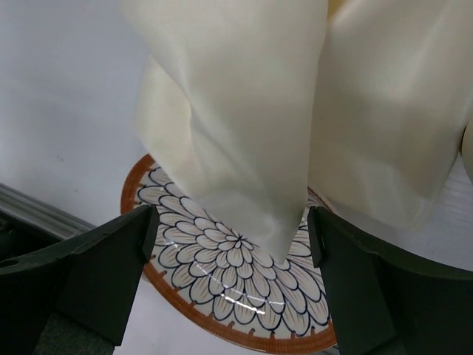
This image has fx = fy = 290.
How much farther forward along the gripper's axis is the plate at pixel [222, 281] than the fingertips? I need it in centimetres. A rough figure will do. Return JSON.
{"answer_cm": 2}

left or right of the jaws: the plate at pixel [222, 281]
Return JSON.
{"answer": "left"}

